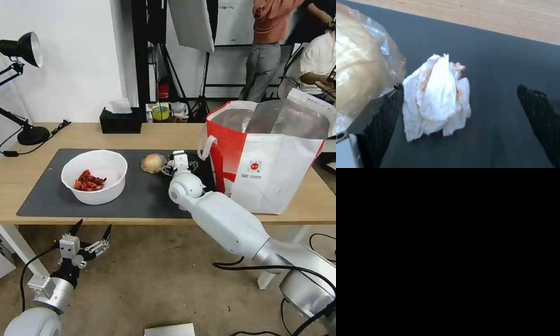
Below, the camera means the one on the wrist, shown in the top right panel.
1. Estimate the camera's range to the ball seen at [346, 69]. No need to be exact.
About 9 centimeters
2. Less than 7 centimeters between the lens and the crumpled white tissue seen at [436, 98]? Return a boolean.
False
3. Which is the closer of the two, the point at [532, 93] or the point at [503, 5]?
The point at [532, 93]
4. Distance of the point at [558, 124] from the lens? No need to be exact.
About 8 centimeters
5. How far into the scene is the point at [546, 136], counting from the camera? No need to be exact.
About 9 centimeters
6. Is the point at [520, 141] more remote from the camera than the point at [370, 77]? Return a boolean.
True
